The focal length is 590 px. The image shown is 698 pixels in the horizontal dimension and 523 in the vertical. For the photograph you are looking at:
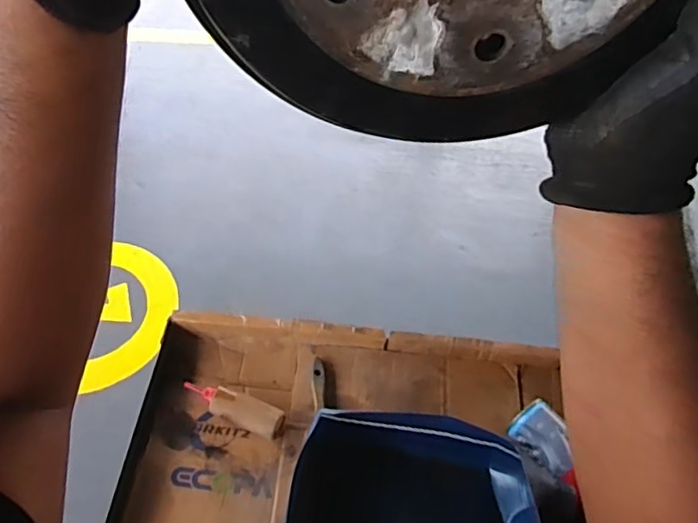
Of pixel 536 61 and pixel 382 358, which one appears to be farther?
pixel 382 358

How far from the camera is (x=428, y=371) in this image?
913 mm

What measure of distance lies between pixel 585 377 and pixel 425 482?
54.5 cm

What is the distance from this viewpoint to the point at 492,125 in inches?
12.46

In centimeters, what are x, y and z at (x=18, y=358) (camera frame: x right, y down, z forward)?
(-16.5, 4.9, 28.1)

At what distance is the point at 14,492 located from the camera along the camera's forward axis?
0.264m

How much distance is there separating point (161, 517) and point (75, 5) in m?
0.734

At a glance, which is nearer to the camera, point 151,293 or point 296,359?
point 296,359

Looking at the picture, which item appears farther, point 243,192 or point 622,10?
point 243,192

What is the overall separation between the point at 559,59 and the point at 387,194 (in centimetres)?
208.1

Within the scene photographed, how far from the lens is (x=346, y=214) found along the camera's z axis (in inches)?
90.84

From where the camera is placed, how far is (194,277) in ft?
7.026

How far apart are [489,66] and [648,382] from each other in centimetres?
17.3

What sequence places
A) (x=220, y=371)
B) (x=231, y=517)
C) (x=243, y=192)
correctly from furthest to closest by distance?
(x=243, y=192) → (x=220, y=371) → (x=231, y=517)

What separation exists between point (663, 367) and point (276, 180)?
2204 millimetres

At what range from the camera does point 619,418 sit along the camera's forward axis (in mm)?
319

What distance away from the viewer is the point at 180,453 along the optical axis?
83.2 cm

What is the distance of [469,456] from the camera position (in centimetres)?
83.1

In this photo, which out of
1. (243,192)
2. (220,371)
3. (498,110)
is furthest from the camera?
(243,192)

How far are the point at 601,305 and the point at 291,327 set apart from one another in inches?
25.56

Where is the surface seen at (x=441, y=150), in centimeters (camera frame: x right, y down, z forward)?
(35.2, -43.4, 237.5)

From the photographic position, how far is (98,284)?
31.7 cm

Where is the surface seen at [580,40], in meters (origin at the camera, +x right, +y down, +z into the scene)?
(0.092, -0.088, 0.249)
